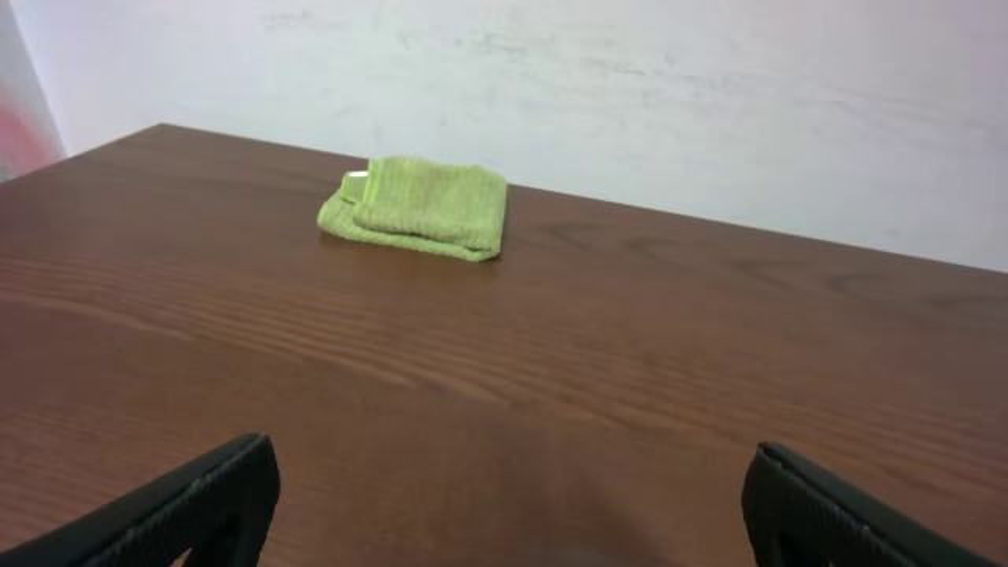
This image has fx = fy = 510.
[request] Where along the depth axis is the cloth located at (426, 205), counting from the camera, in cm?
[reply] 48.2 centimetres
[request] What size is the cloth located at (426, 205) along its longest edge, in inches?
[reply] 6.3 inches
